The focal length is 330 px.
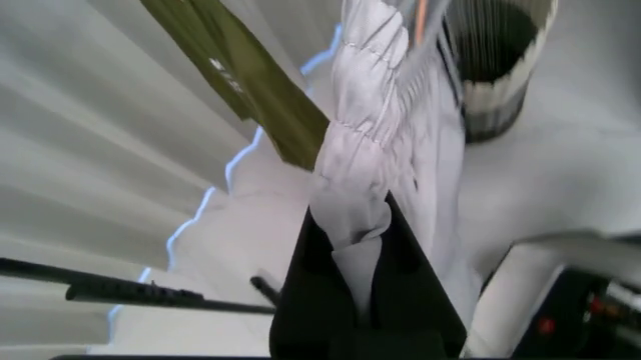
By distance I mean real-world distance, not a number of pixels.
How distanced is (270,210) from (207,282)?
39.1 cm

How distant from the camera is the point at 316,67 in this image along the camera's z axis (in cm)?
156.7

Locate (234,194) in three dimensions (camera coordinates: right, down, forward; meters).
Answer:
(-0.378, 0.058, 1.460)

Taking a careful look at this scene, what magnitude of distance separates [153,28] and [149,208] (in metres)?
0.690

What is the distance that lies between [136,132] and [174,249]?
59.7cm

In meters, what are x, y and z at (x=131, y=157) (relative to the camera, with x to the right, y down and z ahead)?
(-0.668, -0.087, 1.147)

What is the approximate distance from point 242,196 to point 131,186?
0.436 m

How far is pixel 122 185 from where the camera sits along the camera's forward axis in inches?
46.12

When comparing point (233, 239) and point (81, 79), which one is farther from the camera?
point (233, 239)

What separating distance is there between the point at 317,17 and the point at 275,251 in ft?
3.385

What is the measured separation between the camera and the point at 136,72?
1.020 m

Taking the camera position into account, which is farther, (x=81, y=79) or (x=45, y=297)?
(x=45, y=297)

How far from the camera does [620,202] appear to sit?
2.963 ft

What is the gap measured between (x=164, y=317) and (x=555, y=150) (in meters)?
1.573

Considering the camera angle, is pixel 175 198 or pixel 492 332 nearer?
pixel 492 332

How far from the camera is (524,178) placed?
102.4 cm

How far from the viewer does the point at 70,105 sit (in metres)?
0.930

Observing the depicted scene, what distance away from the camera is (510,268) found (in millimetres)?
711

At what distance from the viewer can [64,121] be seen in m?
0.940

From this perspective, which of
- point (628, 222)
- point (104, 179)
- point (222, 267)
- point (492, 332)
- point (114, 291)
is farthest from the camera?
point (222, 267)

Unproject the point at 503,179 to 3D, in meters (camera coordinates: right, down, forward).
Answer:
(0.600, -0.007, 1.046)

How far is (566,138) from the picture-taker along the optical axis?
1026 millimetres

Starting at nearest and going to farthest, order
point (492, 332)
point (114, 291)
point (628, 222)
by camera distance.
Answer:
1. point (114, 291)
2. point (492, 332)
3. point (628, 222)
